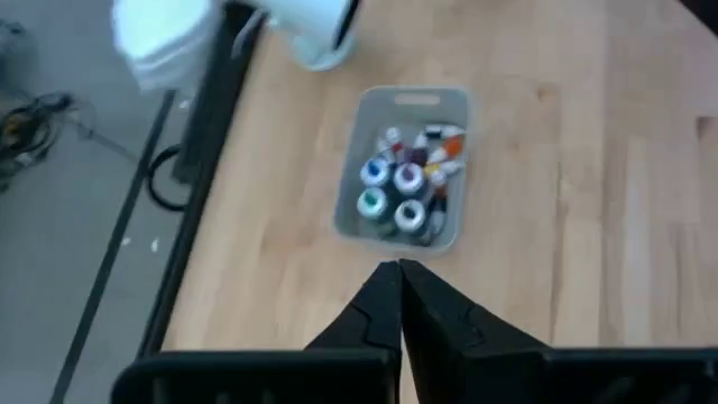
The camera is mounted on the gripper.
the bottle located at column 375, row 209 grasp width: 3.1 cm
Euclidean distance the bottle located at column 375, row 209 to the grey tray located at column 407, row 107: 16.1 cm
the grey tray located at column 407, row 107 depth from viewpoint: 46.7 cm
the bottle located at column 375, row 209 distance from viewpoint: 38.4 cm
